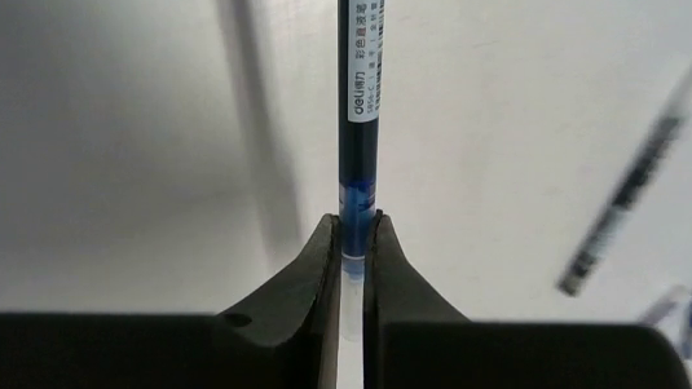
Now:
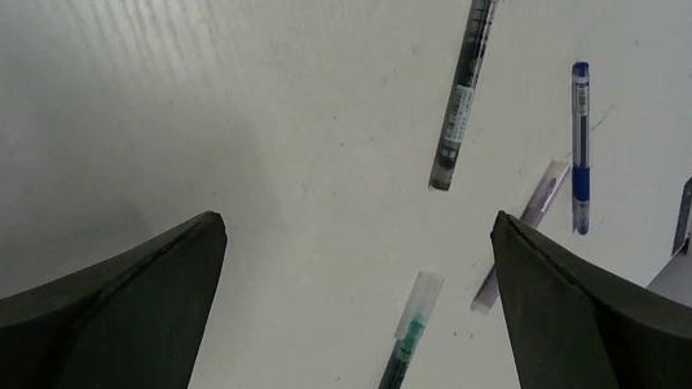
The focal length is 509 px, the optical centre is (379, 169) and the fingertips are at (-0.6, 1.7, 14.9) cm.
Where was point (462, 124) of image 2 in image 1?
[607, 241]
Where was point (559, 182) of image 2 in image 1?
[679, 306]
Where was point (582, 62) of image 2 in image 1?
out of view
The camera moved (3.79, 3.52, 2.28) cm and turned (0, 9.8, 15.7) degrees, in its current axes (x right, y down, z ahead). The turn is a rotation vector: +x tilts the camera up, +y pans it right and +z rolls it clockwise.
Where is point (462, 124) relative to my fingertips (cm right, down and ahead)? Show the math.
In image 1: (607, 241)
Lens distortion: small
Without the rotation = (607, 241) rotated by (0, -9.8, -15.7) degrees = (520, 188)
Disparity in y = 188 - 124 = 64 px
Pixels from centre = 188 - 169 = 19 px
Depth = (focal length * move down - pixels from centre * move ahead) / disparity = (509 * 3.52 - 19 * 2.28) / 64 = (1791.68 - 43.32) / 64 = 1748.36 / 64 = 27.3 cm
Right of the camera = (x - centre x) * depth / focal length = (462 - 379) * 27.3 / 509 = 4.5 cm
Down from the camera = (y - centre y) * depth / focal length = (124 - 169) * 27.3 / 509 = -2.4 cm
From the fingertips = (right, down, depth) - fingertips = (4.5, -2.4, 27.3) - (-0.6, 1.7, 14.9) = (5.1, -4.1, 12.4) cm
If I closed now, would that point be between the fingertips? no
